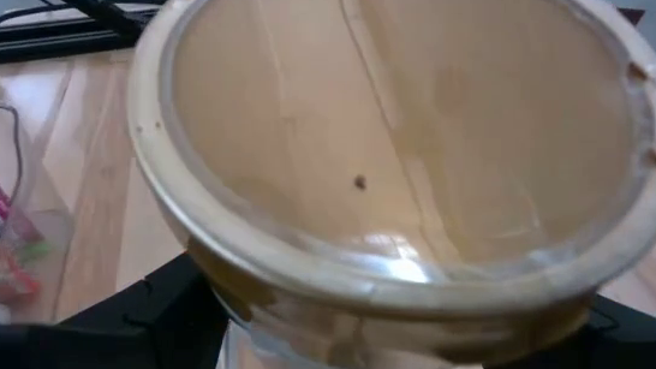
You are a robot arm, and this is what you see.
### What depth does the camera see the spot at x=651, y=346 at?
The spot at x=651, y=346 sits 5cm from the camera.

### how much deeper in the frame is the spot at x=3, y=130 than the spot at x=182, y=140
Along the optical axis, the spot at x=3, y=130 lies beyond the spot at x=182, y=140 by 35cm.

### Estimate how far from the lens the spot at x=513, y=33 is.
The depth of the spot at x=513, y=33 is 10cm.

